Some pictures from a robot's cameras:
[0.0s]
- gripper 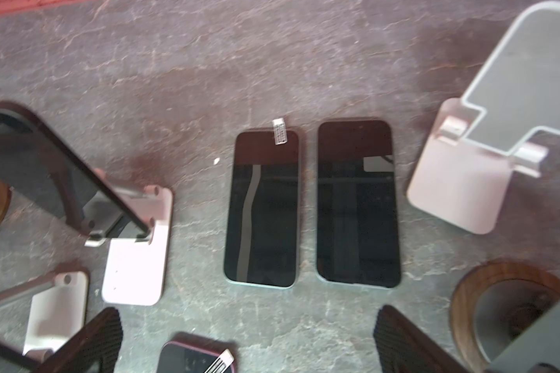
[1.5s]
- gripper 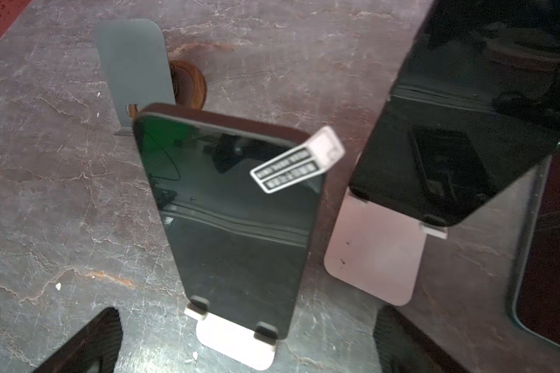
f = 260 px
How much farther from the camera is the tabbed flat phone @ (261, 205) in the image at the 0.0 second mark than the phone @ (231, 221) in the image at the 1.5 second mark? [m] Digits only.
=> 0.152
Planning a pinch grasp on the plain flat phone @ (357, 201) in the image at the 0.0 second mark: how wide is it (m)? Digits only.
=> 0.068
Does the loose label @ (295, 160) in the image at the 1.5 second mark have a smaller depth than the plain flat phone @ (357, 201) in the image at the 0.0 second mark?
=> Yep.
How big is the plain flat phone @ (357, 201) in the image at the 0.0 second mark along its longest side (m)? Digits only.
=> 0.143
